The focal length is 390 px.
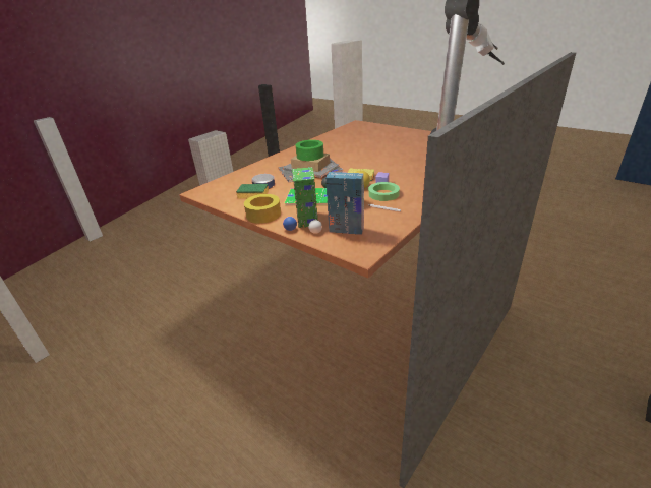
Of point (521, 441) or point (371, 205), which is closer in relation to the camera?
point (371, 205)

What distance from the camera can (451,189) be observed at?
0.842 metres

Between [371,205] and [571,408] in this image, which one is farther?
[571,408]

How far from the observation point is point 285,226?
3.822 ft

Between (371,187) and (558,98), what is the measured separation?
2.607 ft

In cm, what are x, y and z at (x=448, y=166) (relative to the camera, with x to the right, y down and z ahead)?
(24.7, -15.7, 78.8)

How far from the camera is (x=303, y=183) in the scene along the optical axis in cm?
112.3

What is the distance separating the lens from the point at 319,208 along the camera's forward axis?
1.298 metres

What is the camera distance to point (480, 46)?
4.556 feet

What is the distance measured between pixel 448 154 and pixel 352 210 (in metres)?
0.387

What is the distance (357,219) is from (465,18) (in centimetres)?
75.2

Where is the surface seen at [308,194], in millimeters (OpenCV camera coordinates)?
(-49, -145, 1143)

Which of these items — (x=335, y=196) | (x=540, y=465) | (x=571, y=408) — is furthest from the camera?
(x=571, y=408)

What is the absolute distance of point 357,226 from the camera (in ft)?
3.709

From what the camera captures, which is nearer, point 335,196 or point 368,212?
point 335,196

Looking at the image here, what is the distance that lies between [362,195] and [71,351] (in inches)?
72.64

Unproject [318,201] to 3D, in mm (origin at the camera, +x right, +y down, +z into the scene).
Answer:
(-22, -143, 1319)

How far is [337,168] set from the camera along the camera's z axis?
1570 mm

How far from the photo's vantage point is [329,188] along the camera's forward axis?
1.088m

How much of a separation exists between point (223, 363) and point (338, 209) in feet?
3.846

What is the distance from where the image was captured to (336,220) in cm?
113.7

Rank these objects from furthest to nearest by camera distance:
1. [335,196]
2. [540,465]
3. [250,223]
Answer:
[540,465], [250,223], [335,196]

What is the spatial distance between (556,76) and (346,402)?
1.475 m
